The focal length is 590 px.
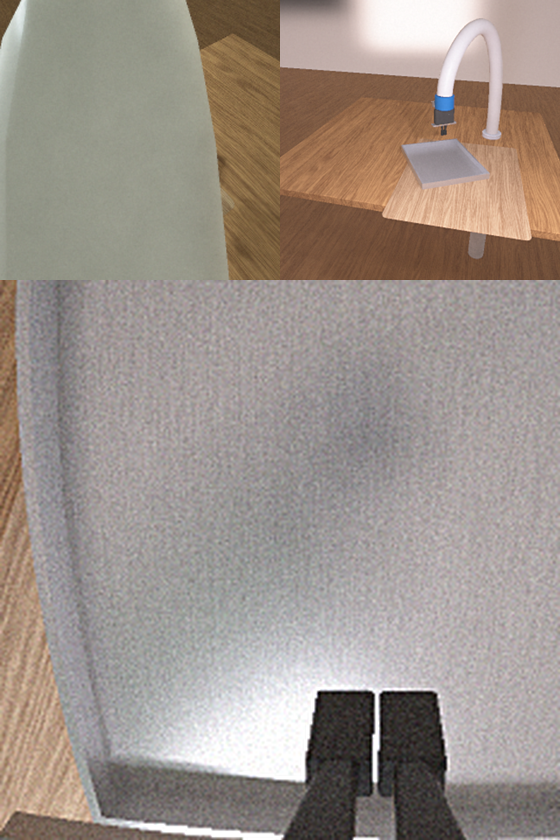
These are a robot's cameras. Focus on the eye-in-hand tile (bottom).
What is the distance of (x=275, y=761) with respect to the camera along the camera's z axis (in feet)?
0.87

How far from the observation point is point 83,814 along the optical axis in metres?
0.30

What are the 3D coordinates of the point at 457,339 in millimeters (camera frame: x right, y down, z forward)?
(61, -81, 195)

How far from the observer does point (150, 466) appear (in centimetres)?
22.6

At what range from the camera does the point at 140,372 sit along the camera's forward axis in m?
0.21

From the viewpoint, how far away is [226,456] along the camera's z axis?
0.726ft

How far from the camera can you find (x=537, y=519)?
0.21 meters

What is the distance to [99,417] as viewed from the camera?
0.22m

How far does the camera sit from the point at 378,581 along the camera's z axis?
230mm

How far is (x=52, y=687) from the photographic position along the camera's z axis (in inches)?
10.71
